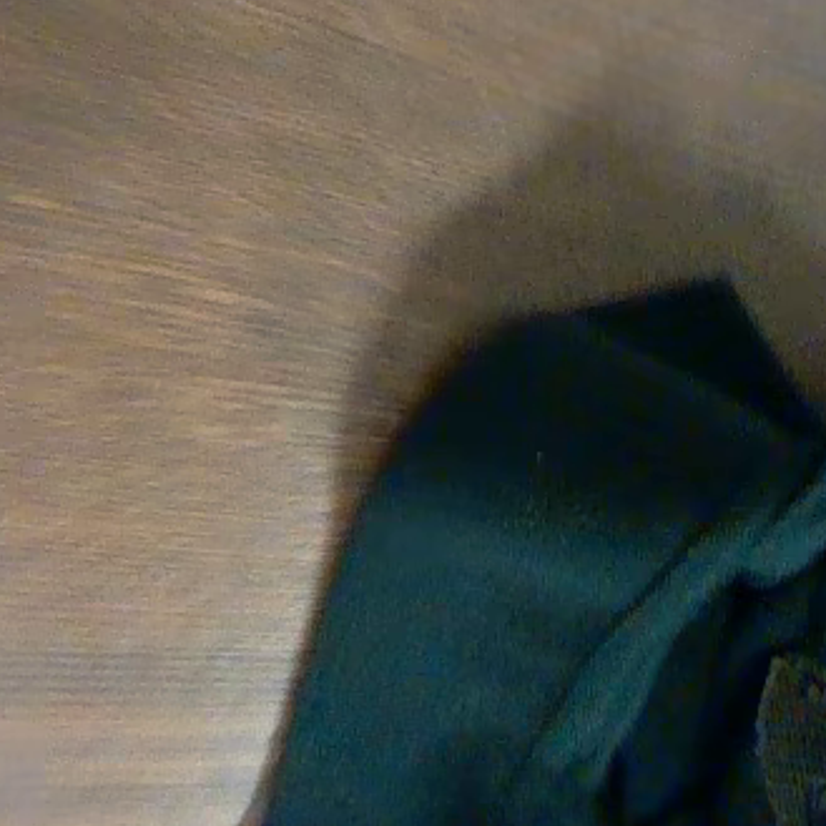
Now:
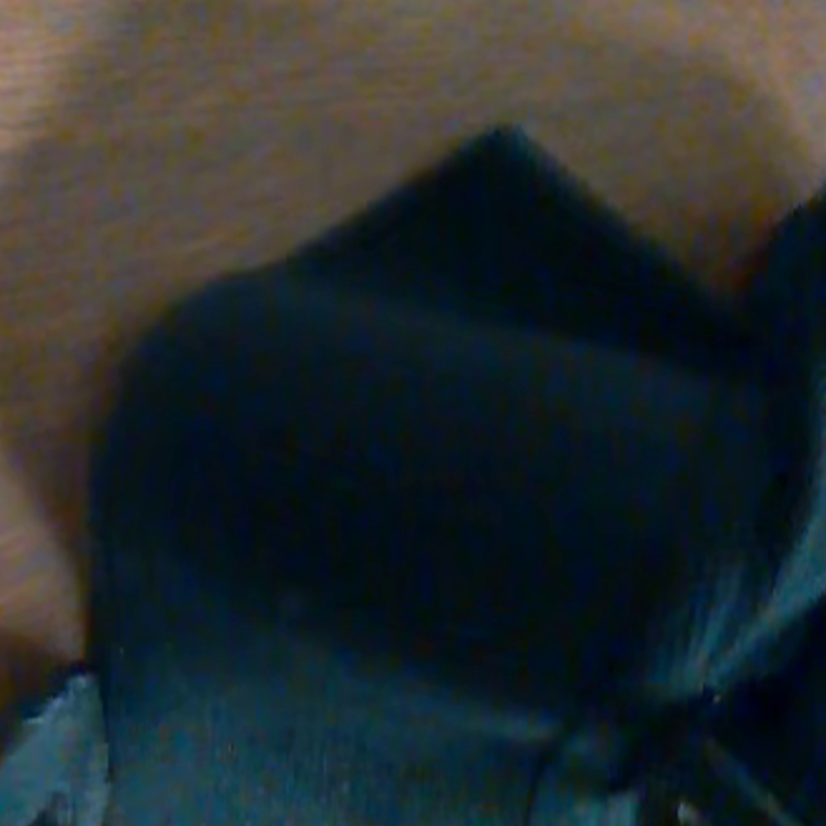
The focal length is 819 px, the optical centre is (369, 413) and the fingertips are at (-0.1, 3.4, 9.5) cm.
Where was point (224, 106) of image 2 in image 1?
[582, 210]
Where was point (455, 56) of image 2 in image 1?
[707, 218]
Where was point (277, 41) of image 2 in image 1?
[618, 182]
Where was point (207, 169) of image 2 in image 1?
[561, 240]
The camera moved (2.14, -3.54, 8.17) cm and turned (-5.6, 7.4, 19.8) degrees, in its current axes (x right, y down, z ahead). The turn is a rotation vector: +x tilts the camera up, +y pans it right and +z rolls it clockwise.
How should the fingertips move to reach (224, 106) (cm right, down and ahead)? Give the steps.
Match in image 1: (582, 210)
Lens distortion: small
Without the rotation = (582, 210) rotated by (5.6, -7.4, -19.8) degrees = (384, 85)
Disparity in x = 384 - 224 = 160 px
Pixels from centre = 384 - 369 = 15 px
Depth = (focal length * move right - pixels from centre * move ahead) / disparity = (819 * 2.14 - 15 * 8.17) / 160 = (1752.66 - 122.55) / 160 = 1630.11 / 160 = 10.2 cm
Right of the camera = (x - centre x) * depth / focal length = (224 - 369) * 10.2 / 819 = -1.8 cm
Down from the camera = (y - centre y) * depth / focal length = (106 - 413) * 10.2 / 819 = -3.8 cm
Offset = (right, down, depth) - fingertips = (-1.8, -3.8, 10.2) - (-0.1, 3.4, 9.5) = (-1.7, -7.2, 0.7) cm
If I closed now, would that point be between the fingertips? no
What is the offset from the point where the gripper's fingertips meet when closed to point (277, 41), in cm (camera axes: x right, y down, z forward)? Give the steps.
Match in image 1: (618, 182)
Lens distortion: small
Without the rotation = (618, 182) rotated by (5.6, -7.4, -19.8) degrees = (408, 46)
Disparity in x = 408 - 277 = 131 px
Pixels from centre = 408 - 369 = 39 px
Depth = (focal length * move right - pixels from centre * move ahead) / disparity = (819 * 2.14 - 39 * 8.17) / 131 = (1752.66 - 318.63) / 131 = 1434.03 / 131 = 10.9 cm
Right of the camera = (x - centre x) * depth / focal length = (277 - 369) * 10.9 / 819 = -1.2 cm
Down from the camera = (y - centre y) * depth / focal length = (41 - 413) * 10.9 / 819 = -5.0 cm
Offset = (right, down, depth) - fingertips = (-1.2, -5.0, 10.9) - (-0.1, 3.4, 9.5) = (-1.1, -8.4, 1.4) cm
If I closed now, would that point be between the fingertips? no
